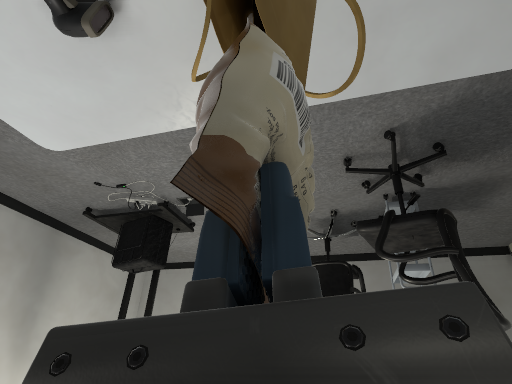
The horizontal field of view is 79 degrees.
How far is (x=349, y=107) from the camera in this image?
1.660 meters

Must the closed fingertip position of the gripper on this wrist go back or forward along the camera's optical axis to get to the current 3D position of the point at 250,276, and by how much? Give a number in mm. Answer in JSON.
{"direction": "back", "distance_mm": 34}

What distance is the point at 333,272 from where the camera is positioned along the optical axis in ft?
8.415

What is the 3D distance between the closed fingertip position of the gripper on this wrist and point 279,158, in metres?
0.020

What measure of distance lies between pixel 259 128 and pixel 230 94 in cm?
1.3

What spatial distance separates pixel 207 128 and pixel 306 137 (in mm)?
78

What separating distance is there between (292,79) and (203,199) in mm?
76

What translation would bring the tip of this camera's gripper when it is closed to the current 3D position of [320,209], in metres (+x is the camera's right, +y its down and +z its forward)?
(0.574, 0.153, 2.620)

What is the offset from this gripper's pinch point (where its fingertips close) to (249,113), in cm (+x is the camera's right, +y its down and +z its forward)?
(-0.4, -2.7, -3.9)

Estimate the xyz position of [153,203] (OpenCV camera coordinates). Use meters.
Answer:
(-0.904, 0.101, 2.717)

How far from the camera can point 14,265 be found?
109.04 inches

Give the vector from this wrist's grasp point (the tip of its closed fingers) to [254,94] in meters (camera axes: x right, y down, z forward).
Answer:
(-0.003, -0.035, -0.032)

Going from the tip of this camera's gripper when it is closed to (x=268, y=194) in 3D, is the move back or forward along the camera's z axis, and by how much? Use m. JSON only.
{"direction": "back", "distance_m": 0.027}

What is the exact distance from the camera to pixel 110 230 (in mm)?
3426

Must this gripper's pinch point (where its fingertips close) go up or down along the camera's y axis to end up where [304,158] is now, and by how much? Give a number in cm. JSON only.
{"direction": "up", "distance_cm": 1.8}

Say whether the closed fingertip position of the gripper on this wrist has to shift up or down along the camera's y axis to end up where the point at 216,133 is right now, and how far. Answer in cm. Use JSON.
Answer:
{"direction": "up", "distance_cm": 1.8}

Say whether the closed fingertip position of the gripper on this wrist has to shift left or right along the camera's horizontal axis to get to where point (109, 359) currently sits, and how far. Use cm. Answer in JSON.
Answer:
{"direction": "left", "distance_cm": 3.3}

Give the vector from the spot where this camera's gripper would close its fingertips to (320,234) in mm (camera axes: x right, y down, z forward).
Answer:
(610, 400, 2792)

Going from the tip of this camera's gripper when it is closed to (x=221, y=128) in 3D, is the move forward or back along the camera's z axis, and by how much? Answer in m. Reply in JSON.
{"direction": "back", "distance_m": 0.052}

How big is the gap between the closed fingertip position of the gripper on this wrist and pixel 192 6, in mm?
460
